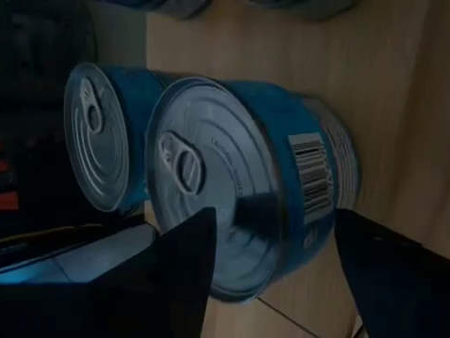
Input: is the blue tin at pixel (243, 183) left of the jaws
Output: yes
